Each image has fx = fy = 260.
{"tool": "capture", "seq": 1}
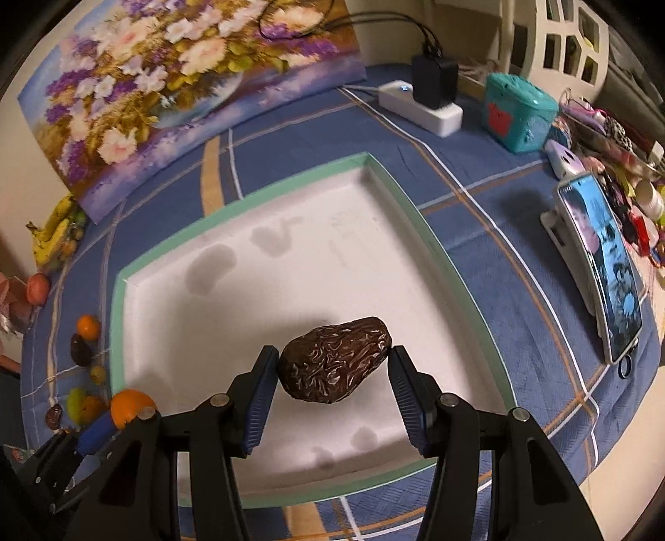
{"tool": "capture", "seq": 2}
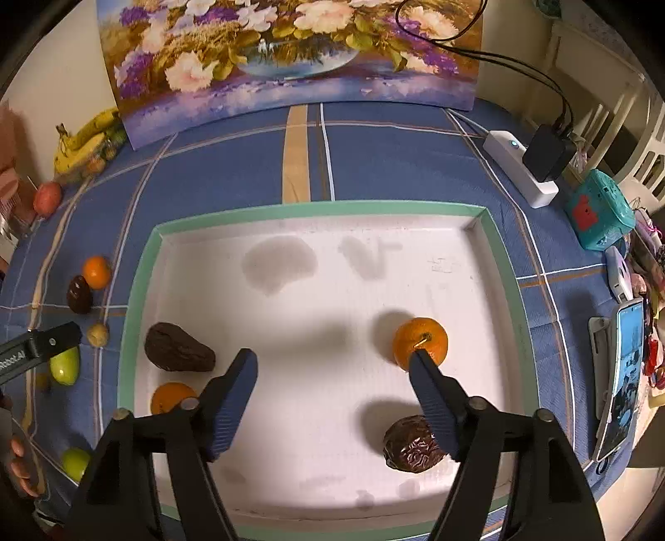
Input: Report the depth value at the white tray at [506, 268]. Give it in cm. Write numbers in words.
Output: Sixteen centimetres.
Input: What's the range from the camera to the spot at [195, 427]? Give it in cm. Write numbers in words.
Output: Six centimetres.
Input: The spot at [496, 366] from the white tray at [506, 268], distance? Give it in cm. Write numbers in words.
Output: Eight centimetres.
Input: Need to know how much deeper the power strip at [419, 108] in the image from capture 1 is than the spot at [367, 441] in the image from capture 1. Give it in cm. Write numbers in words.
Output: Ten centimetres.
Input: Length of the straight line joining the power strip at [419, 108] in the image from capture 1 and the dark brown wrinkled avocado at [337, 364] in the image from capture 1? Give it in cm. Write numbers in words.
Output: Thirty centimetres.
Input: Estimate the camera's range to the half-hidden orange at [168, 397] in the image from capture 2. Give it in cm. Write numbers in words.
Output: Twelve centimetres.
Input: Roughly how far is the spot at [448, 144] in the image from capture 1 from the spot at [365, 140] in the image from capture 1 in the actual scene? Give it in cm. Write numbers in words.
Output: Ten centimetres.
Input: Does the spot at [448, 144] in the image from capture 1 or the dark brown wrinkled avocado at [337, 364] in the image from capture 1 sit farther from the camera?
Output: The spot at [448, 144] in the image from capture 1.
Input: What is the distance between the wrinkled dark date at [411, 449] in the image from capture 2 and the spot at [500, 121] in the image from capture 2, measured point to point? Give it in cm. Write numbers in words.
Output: Fifty centimetres.
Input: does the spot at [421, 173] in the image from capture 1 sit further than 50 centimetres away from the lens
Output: No.
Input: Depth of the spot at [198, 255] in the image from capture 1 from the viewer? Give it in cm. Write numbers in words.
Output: Twenty-three centimetres.
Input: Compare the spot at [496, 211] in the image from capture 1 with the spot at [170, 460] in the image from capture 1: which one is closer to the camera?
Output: The spot at [170, 460] in the image from capture 1.
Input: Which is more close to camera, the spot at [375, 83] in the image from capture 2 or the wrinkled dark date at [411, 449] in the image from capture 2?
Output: The wrinkled dark date at [411, 449] in the image from capture 2.
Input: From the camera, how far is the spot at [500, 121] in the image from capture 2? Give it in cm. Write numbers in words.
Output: Thirty-one centimetres.
